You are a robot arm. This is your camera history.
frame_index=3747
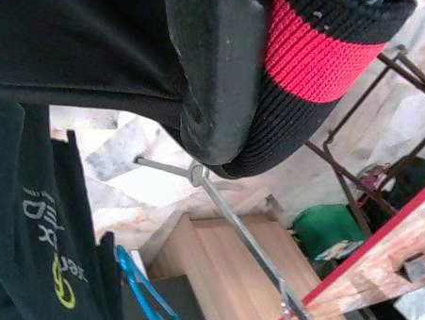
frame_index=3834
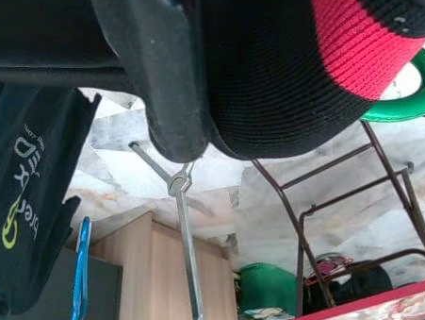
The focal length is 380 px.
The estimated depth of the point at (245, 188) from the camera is 1584mm.
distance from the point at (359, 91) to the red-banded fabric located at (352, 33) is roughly 11mm
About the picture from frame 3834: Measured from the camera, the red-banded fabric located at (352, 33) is 67mm away.
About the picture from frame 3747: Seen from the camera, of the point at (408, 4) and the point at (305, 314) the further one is the point at (305, 314).
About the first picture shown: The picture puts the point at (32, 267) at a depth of 529mm.
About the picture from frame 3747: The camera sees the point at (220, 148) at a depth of 86mm.
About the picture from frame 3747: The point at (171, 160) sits 1351mm from the camera.
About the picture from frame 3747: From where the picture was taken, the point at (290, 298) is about 866mm away.
